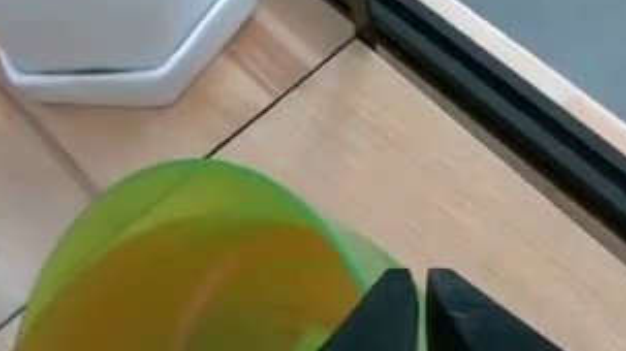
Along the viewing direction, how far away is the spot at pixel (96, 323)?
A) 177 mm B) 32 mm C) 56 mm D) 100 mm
A
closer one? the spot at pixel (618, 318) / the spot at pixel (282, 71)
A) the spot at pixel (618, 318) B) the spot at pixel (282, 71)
A
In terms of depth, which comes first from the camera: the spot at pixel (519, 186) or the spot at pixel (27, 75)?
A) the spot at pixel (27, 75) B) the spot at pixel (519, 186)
B
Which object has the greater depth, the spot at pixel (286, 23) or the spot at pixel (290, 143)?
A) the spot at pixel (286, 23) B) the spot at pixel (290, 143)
A
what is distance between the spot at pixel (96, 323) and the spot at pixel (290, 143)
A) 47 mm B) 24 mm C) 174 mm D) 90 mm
D
